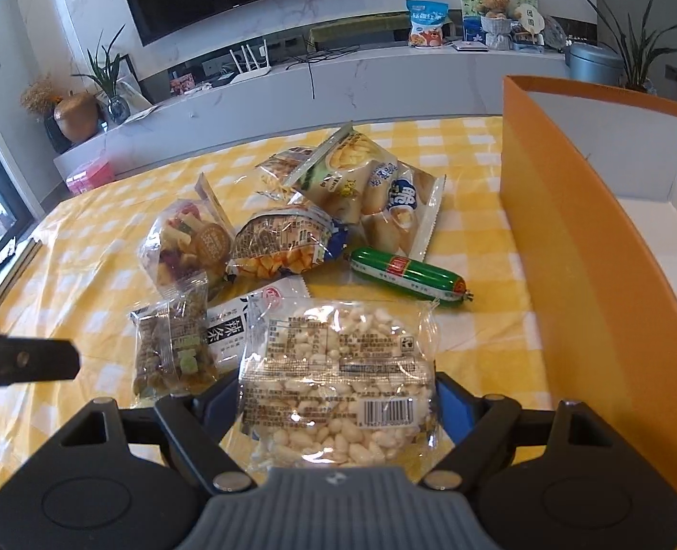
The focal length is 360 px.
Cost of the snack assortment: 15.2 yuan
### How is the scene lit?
Bright indoor light, likely daylight

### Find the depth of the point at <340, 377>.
about 122 mm

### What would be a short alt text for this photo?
Gripper at a table of packaged snacks

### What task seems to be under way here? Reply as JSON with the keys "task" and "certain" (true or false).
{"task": "picking up packaged snacks, perhaps to put them in the box", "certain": false}

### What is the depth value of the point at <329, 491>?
about 53 mm

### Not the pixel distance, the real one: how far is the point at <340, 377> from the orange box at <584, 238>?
about 118 mm

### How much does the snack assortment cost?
15.2 yuan

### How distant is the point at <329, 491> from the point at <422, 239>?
about 234 mm

